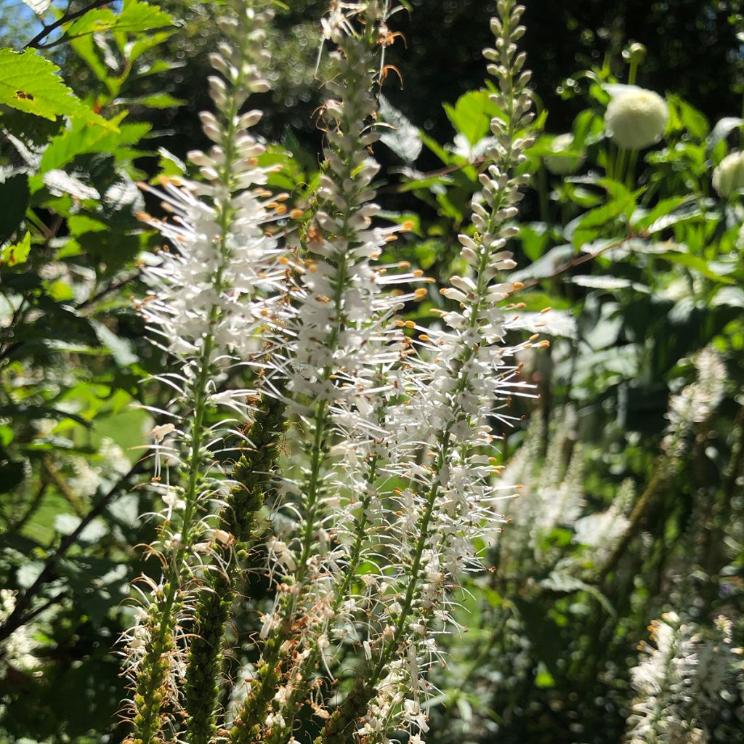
the tall flower spike at pixel 330,375 depth from viewpoint - 36.3 centimeters
the tall flower spike at pixel 330,375 width across - 3.2 centimeters
length (the tall flower spike at pixel 330,375) - 22.2 centimeters
width of the green flower bud ball at pixel 636,118 in scene - 3.5 centimeters
